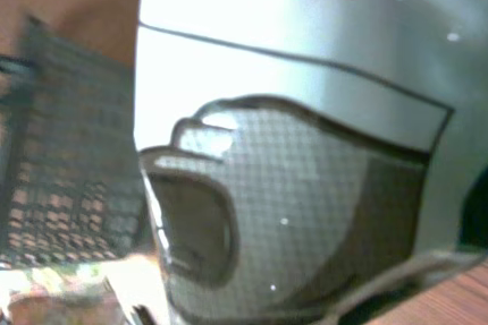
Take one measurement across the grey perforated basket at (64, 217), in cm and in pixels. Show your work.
True size ~ 34.6 cm
Edges: (56, 264), (85, 51)
Size in pixels = sqrt((85 - 56)**2 + (264 - 51)**2) = 215 px
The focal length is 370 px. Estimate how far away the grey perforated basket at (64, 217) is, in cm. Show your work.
Depth = focal length * true size / size in pixels = 370 * 34.6 / 215 = 59.5 cm
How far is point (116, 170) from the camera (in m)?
0.63
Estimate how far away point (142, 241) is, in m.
0.69
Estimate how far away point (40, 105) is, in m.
0.54
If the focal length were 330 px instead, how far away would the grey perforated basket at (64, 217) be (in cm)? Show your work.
Depth = focal length * true size / size in pixels = 330 * 34.6 / 215 = 53.1 cm
